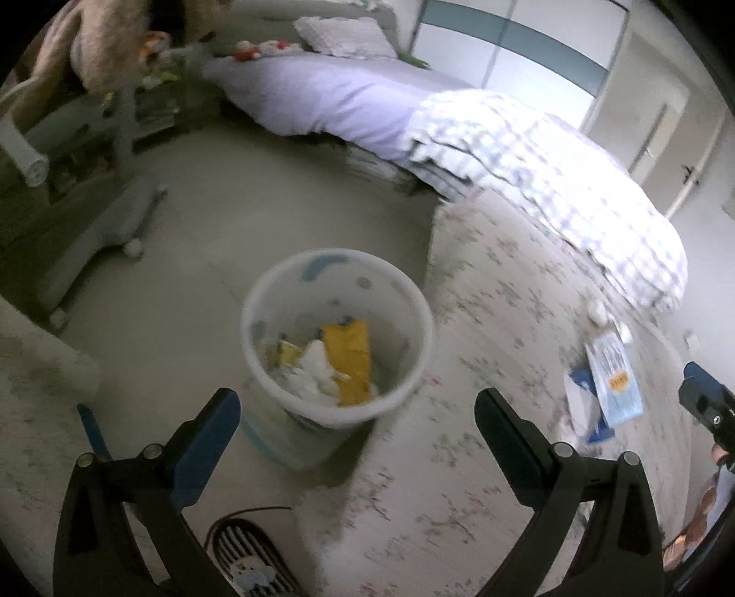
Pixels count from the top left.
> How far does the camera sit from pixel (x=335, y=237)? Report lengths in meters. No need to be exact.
Somewhere near 0.78 meters.
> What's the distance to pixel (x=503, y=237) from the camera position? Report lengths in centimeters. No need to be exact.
Close to 39 centimeters.
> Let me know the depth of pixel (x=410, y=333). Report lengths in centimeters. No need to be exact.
31 centimeters, roughly.
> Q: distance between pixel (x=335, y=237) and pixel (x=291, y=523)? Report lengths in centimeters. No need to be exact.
It's about 70 centimeters.
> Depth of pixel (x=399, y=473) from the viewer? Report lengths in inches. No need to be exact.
Its depth is about 7 inches.
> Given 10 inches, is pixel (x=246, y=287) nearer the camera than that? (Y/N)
N
